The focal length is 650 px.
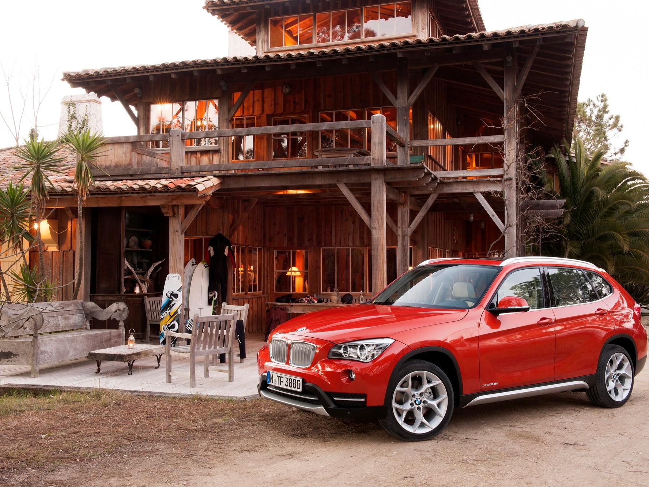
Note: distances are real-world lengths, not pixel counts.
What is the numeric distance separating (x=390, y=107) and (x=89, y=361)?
864 centimetres

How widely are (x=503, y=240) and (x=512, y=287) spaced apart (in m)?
15.8

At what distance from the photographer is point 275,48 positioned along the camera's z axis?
643 inches

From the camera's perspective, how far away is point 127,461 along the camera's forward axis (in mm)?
5106

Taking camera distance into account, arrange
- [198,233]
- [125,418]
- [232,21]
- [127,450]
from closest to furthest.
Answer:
[127,450]
[125,418]
[198,233]
[232,21]

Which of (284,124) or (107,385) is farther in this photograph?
(284,124)

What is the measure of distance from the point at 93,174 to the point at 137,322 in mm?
3110

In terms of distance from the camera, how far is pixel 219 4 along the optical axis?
16.1m

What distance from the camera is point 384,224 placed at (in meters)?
11.1

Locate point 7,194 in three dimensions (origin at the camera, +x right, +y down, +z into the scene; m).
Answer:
(-5.59, -0.87, 11.51)

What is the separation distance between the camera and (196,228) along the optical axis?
13.9 meters

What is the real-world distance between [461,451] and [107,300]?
9.47m

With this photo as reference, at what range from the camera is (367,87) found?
15.2m

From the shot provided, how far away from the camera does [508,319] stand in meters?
6.15

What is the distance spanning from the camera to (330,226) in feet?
55.5

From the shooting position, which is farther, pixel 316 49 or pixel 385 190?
pixel 316 49

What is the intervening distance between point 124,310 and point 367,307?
17.8 ft

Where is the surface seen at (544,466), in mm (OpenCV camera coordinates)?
(1659, 1681, 4949)

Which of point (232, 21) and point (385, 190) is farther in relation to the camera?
point (232, 21)

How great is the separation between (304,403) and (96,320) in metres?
8.69

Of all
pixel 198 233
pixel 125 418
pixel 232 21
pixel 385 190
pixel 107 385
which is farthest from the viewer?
pixel 232 21

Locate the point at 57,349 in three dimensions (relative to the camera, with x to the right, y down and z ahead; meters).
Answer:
(-3.79, 1.50, 9.27)

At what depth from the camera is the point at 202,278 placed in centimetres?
1258
